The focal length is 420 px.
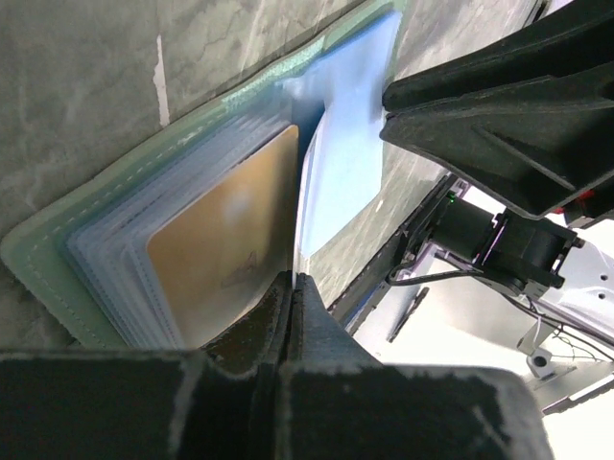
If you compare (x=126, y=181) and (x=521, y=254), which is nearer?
(x=126, y=181)

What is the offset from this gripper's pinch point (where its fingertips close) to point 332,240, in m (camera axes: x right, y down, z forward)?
(0.018, -0.012, 0.094)

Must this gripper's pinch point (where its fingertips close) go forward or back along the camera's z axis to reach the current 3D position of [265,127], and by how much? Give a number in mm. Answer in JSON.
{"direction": "back", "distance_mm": 30}

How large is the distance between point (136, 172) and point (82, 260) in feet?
0.072

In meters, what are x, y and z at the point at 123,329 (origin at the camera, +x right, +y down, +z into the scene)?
(-0.045, 0.024, 0.102)

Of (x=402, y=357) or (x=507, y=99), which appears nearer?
(x=507, y=99)

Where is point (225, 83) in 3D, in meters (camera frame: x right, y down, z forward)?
(-0.021, -0.038, 0.107)

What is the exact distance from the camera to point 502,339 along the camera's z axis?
1.047 metres

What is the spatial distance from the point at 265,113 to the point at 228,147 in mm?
21

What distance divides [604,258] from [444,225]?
0.521 feet

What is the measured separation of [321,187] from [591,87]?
10.1 cm

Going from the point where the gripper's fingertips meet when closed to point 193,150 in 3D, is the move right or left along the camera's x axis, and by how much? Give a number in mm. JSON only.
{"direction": "left", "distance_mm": 25}

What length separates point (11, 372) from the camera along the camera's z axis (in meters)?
0.033

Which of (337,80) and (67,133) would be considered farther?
(337,80)

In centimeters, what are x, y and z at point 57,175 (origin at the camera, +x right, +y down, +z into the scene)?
(-4.8, -1.0, 8.0)

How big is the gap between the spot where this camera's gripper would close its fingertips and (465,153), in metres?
0.090

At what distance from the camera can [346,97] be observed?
0.157 metres

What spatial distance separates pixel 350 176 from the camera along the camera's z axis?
196mm

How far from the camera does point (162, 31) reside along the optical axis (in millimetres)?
84

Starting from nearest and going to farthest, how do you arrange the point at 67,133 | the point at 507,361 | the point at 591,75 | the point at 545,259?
1. the point at 67,133
2. the point at 591,75
3. the point at 545,259
4. the point at 507,361

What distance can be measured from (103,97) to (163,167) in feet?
0.071

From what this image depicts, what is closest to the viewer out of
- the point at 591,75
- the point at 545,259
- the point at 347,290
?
the point at 591,75

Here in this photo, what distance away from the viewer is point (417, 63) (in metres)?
0.219

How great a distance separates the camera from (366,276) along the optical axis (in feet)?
1.214

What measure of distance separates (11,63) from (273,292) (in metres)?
0.079

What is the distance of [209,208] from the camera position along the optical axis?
0.102 metres

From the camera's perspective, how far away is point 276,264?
152 millimetres
